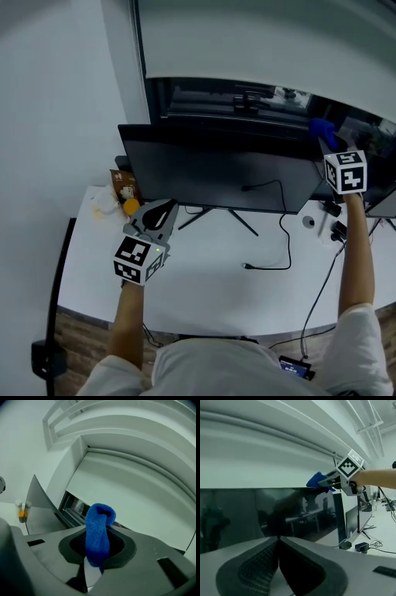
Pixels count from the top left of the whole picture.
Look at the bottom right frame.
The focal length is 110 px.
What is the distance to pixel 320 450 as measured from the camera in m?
1.323

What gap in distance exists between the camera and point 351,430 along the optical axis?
1594mm

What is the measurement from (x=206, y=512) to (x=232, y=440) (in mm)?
607

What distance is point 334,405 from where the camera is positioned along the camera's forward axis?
1.143 metres

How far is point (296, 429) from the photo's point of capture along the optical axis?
87.3 cm

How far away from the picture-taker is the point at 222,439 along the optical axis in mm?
501

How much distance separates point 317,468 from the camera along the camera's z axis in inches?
48.84

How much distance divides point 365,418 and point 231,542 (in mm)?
1979

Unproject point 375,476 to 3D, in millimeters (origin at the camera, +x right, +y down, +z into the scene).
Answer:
(286, -68, 355)

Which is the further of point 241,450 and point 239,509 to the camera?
point 241,450

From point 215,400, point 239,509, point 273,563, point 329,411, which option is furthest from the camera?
point 329,411

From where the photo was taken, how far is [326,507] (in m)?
0.492

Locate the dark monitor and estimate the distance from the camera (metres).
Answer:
(247, 517), 0.236 metres

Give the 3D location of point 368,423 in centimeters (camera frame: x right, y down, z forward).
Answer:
(116.5, -110.6, 134.7)

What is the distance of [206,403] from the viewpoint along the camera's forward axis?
1.122 feet

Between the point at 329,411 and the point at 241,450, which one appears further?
the point at 329,411

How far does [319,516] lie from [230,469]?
560mm

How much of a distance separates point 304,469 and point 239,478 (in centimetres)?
66.0
